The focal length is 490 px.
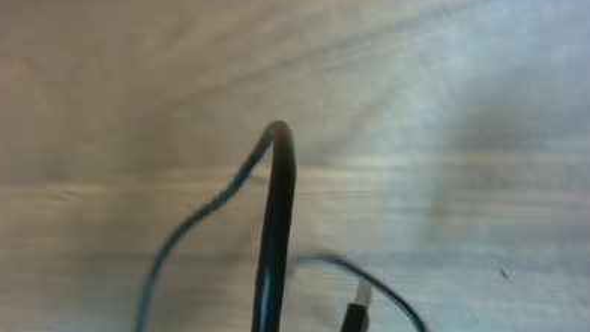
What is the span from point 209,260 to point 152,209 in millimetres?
71

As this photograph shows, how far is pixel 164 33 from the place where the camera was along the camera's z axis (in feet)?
1.349

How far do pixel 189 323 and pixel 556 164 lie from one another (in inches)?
12.69

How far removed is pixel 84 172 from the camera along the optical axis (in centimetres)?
45.8

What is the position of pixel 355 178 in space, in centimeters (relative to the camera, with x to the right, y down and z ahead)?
(4.4, 0.9, 36.6)

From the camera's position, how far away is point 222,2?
1.277ft

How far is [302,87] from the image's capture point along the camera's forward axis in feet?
1.225

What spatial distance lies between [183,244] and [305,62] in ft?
0.621

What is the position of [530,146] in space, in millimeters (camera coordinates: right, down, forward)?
(152, -12, 324)

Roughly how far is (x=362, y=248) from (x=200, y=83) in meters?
0.187

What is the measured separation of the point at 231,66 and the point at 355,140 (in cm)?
11.5

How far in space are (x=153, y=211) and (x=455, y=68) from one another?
0.903 feet

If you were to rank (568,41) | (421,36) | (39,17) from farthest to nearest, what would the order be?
(39,17)
(421,36)
(568,41)

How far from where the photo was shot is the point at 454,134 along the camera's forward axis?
0.339 metres

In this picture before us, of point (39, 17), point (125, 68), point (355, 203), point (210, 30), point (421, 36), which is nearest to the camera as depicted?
point (421, 36)

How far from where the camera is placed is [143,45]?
420 mm

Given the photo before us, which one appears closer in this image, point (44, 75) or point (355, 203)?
point (355, 203)

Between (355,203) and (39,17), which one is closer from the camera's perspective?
(355,203)

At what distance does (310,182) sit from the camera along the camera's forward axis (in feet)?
1.243

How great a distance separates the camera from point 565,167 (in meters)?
0.318

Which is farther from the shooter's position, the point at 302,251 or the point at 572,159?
the point at 302,251

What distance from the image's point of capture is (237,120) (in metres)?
0.395

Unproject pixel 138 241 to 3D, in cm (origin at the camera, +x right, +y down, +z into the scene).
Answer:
(-14.6, 7.0, 44.4)
